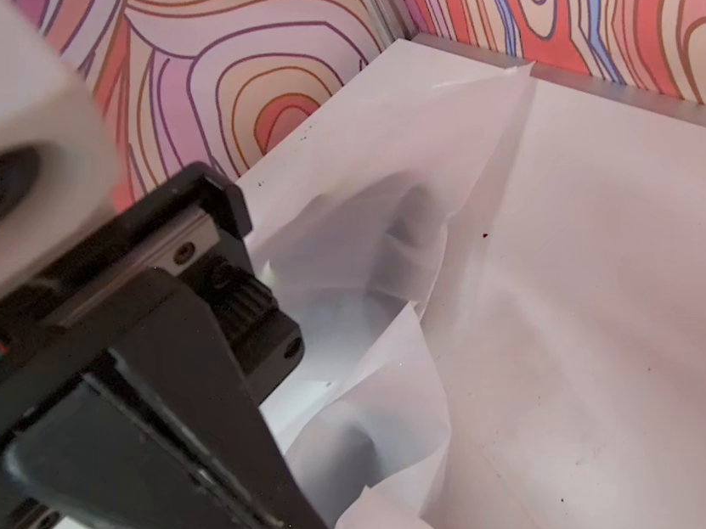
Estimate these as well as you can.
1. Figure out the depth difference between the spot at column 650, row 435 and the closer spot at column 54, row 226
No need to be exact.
18cm
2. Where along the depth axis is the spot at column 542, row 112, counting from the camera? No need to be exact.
49cm
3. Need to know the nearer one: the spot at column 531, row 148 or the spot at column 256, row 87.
The spot at column 531, row 148
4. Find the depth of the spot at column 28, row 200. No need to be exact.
8cm
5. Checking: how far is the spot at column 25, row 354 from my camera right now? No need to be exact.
13cm
